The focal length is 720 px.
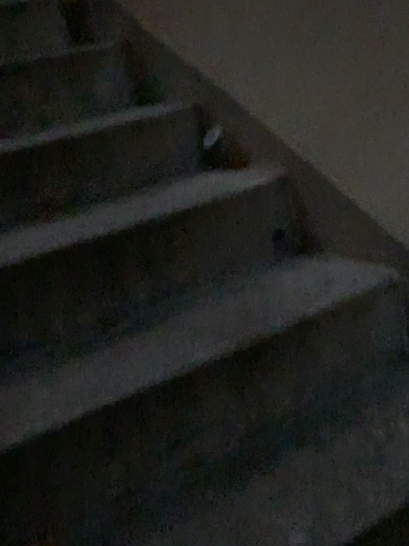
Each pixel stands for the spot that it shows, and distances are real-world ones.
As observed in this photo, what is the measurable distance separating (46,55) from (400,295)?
121cm

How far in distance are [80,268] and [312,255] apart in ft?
1.75

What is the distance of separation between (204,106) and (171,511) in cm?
110

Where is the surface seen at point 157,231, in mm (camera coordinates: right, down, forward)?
(-98, -86, 1505)

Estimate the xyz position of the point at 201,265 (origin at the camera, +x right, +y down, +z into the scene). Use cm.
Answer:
(-1, -2, 157)

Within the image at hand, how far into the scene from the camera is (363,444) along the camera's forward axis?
1.19 meters

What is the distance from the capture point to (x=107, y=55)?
2.08 metres

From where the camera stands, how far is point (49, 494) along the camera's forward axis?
109 centimetres

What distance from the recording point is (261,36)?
5.22 feet

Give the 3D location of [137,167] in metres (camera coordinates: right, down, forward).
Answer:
(-0.17, -0.26, 1.80)

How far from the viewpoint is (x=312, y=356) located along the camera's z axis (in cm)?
136

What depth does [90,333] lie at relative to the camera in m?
1.38

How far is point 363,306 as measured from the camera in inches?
55.3

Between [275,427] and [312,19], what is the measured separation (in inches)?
31.2

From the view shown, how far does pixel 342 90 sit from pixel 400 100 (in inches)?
5.9

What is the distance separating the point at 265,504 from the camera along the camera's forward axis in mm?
1098

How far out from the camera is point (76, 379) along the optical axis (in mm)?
1173
